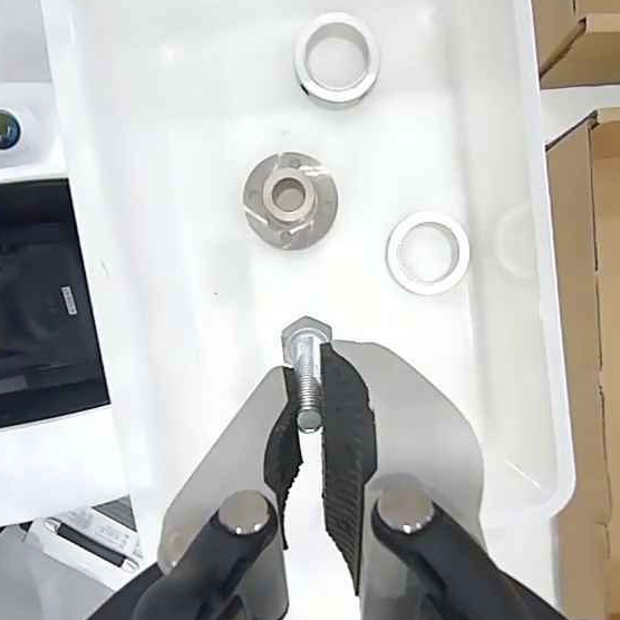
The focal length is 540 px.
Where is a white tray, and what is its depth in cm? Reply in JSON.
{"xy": [529, 181], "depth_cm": 23.6}
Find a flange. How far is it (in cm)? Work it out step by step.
Pixel: (291, 199)
Endpoints: (251, 227), (329, 175)
Span in the image = √((329 − 251)² + (227 − 175)²) = 94 px
True span ≈ 5.4 cm
Distance = focal length × true span / span in the image = 540 × 5.4 / 94 = 31.0 cm
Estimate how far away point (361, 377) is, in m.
0.11
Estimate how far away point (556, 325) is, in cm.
24.4
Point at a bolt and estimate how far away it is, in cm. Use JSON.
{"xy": [308, 358], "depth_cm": 13.0}
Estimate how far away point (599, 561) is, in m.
0.30
